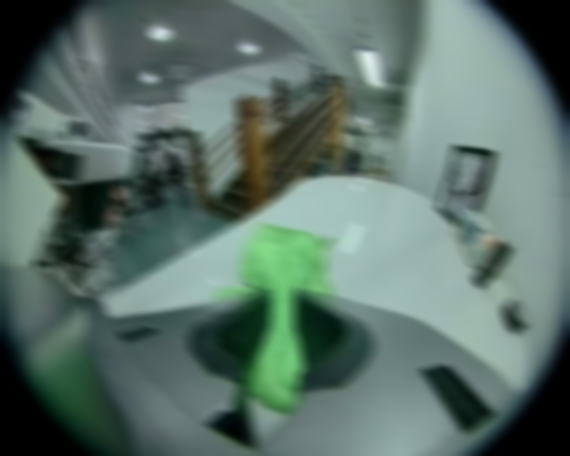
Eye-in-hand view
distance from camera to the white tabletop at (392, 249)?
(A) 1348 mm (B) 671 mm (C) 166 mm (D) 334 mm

C

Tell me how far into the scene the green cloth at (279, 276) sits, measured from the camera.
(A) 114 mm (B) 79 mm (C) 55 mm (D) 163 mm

A

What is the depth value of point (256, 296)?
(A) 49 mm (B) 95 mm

B

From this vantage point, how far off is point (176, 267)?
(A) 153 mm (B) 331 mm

A

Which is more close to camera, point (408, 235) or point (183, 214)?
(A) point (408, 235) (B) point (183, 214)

A

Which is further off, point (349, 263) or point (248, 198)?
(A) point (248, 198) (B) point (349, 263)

A

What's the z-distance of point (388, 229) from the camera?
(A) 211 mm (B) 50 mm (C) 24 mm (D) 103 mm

A

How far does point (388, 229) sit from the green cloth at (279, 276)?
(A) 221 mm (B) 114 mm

A

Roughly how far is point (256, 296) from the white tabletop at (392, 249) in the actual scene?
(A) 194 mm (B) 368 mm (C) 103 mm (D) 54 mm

A

